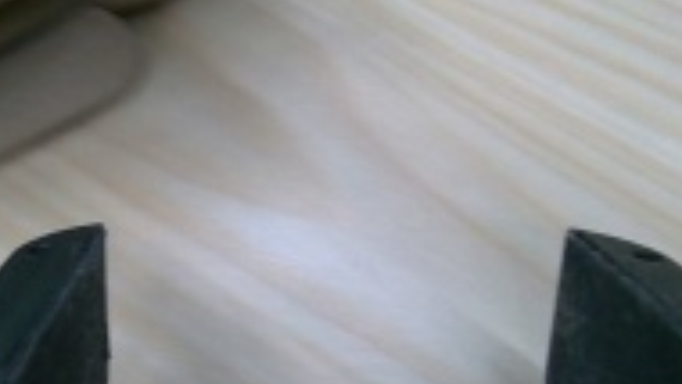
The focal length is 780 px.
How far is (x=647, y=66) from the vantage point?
15.0cm

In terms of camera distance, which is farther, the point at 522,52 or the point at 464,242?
the point at 522,52

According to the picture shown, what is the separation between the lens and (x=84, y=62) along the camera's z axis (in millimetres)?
147

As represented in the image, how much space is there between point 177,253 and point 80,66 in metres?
0.046

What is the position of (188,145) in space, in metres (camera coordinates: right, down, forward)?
(-0.028, -0.008, 0.138)

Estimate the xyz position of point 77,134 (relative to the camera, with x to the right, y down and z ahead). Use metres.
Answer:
(-0.048, -0.011, 0.139)

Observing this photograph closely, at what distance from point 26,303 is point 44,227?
0.201 ft

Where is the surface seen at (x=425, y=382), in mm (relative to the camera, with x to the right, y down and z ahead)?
(12, 29, 118)

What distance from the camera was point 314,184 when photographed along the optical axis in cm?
13.5

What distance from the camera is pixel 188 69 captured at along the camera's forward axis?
147 mm

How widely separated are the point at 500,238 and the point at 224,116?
53 mm

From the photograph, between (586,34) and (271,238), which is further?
(586,34)

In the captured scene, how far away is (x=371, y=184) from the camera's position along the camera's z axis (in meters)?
0.136

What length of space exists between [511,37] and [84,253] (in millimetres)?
100

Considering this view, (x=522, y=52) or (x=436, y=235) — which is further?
(x=522, y=52)

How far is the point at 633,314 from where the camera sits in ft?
0.267

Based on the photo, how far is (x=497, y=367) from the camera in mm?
120

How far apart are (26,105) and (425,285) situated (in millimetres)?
80

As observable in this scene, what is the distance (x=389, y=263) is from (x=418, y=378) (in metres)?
0.019

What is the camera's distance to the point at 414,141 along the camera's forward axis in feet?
0.461

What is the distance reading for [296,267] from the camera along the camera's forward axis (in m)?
0.127
